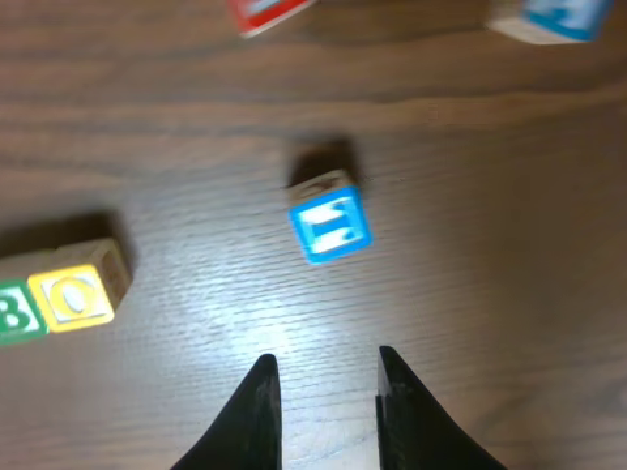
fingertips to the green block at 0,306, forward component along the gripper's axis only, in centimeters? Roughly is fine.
Around 8 cm forward.
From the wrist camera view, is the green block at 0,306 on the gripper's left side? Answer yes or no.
yes
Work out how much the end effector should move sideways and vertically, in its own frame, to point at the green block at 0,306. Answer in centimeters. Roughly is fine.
Shift 14 cm left and 4 cm down.
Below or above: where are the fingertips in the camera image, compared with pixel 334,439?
In the camera image, the fingertips are above pixel 334,439.
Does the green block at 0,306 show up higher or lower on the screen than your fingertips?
In the photo, the green block at 0,306 appears higher than the fingertips.
